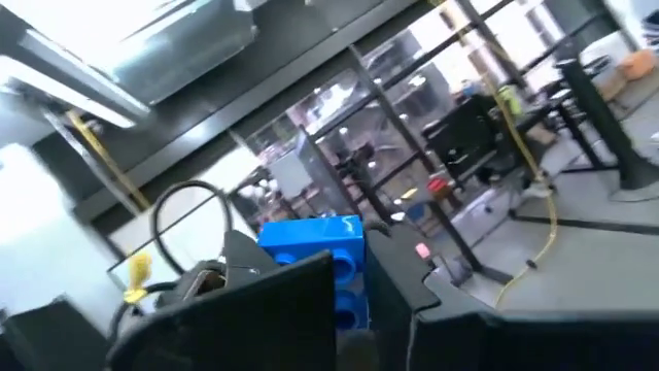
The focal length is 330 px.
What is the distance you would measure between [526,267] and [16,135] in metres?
4.176

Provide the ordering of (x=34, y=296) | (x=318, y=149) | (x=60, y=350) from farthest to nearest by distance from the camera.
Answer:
1. (x=34, y=296)
2. (x=60, y=350)
3. (x=318, y=149)

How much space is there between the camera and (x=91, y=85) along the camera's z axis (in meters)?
1.594

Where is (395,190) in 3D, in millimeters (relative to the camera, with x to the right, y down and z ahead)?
(653, 32, 3634)

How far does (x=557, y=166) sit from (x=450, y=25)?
1.890m

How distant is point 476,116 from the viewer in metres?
2.245

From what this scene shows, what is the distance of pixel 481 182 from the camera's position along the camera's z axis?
3.487m

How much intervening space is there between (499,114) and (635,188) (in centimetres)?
111.5

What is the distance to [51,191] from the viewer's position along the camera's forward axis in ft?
9.543

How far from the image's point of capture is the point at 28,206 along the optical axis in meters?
2.820

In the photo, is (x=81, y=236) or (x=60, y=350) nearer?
(x=60, y=350)

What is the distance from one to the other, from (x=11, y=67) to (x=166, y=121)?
2.000 m

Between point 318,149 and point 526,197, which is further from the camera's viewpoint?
point 526,197

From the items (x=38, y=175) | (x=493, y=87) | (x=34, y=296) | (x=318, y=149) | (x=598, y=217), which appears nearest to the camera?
(x=318, y=149)

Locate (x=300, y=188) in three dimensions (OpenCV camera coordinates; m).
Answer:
(-0.346, 0.009, 3.270)

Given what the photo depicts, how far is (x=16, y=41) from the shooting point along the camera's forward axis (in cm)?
115.6

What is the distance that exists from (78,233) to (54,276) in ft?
1.239

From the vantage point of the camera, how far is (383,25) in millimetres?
3594

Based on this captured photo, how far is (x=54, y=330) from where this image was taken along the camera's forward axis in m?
2.123

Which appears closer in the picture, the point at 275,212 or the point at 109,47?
the point at 109,47

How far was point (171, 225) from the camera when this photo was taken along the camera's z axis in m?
3.014

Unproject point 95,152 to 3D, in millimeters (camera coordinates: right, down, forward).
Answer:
(-2206, -322, 3036)

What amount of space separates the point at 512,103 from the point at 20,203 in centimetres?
420.0
